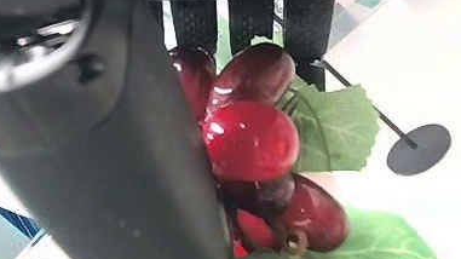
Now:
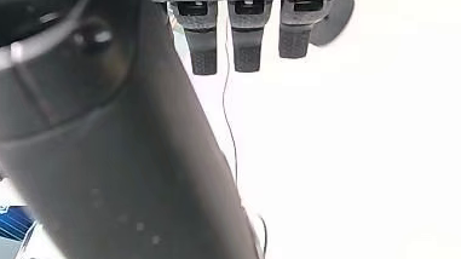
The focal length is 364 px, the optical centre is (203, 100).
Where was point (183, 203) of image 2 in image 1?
on the gripper
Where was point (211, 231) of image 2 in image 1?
on the gripper
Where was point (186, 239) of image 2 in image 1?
on the gripper
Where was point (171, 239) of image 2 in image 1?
on the gripper
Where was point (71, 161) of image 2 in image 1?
on the gripper
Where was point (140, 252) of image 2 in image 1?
on the gripper
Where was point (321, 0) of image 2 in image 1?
on the gripper
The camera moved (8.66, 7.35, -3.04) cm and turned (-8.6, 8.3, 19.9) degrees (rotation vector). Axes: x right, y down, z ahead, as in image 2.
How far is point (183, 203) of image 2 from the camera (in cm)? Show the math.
Match in image 1: it moves with the camera, so can't triangulate
Estimated depth ≈ 7.0 cm
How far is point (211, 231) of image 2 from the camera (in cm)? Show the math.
Match in image 1: it moves with the camera, so can't triangulate
Estimated depth ≈ 7.5 cm
